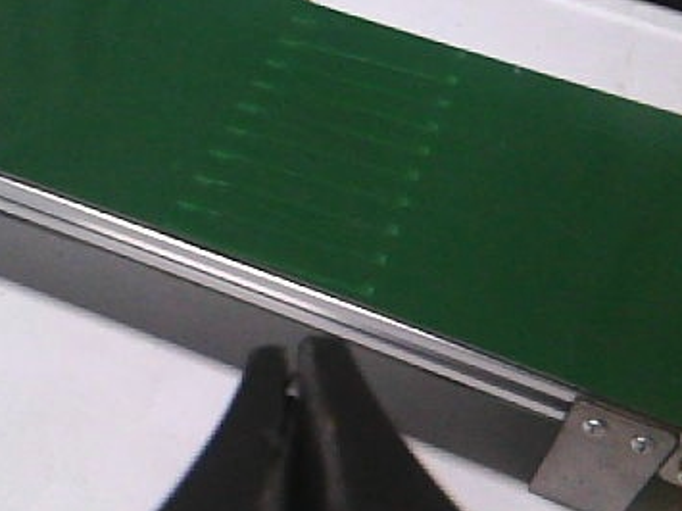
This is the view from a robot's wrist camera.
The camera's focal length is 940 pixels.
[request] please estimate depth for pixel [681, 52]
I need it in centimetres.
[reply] 53.9
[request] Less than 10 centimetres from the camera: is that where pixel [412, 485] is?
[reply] Yes.
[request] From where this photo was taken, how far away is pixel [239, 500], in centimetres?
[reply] 8.0
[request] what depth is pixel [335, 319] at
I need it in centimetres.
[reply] 33.8
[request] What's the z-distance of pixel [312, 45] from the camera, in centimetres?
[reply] 40.6
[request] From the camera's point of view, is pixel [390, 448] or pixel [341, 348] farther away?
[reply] pixel [341, 348]
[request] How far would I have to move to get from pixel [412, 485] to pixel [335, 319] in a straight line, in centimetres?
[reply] 25.5
